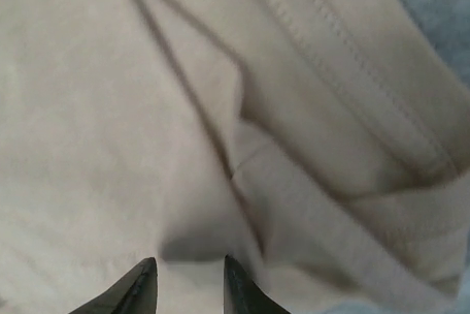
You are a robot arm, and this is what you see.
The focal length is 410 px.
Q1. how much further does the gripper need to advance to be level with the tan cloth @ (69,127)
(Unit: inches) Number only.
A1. 1.4

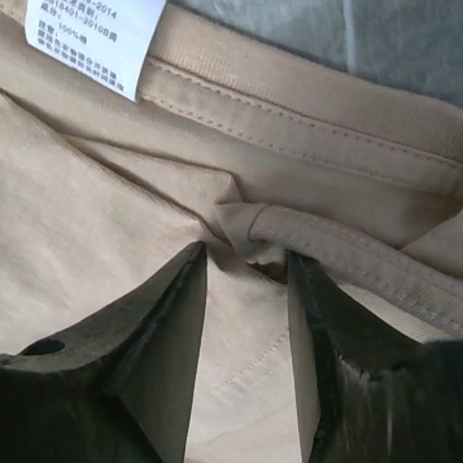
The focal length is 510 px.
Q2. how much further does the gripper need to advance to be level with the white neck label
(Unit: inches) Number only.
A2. 1.0

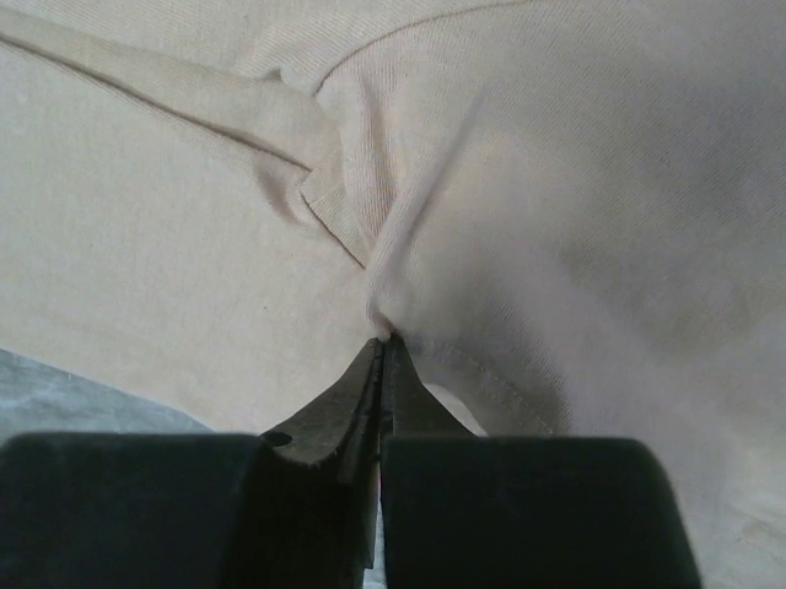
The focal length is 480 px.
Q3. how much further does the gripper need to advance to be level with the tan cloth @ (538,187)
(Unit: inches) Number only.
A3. 0.5

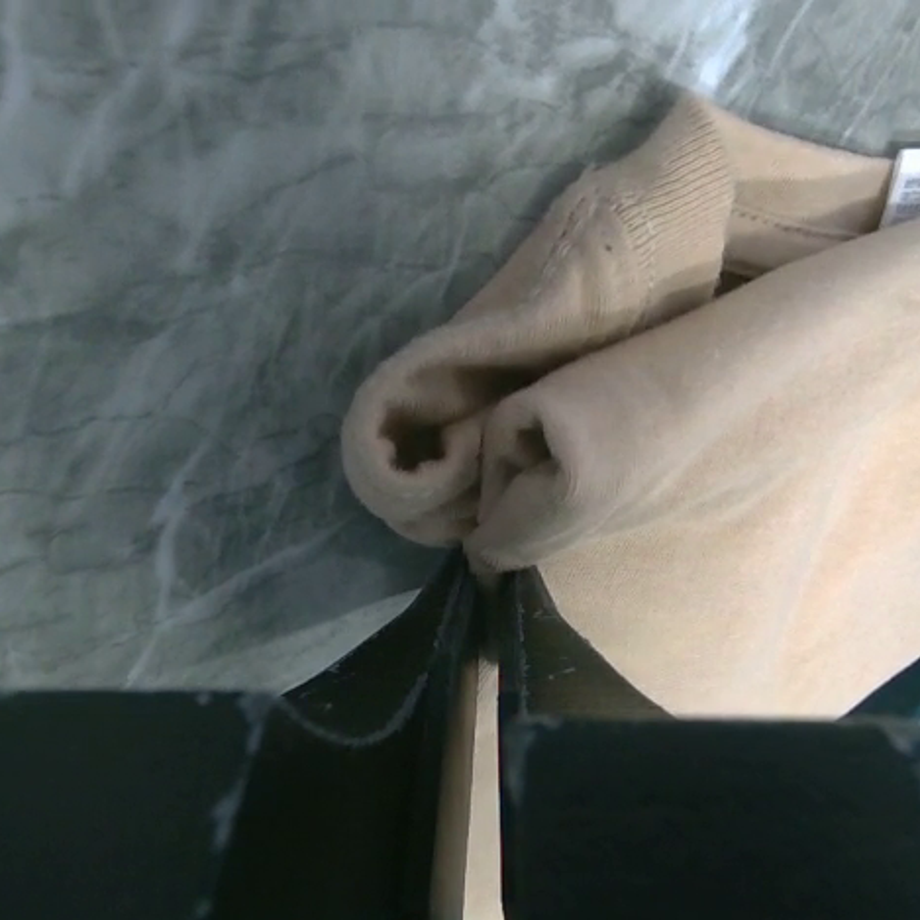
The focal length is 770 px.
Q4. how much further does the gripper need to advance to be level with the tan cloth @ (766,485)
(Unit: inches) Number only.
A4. 0.4

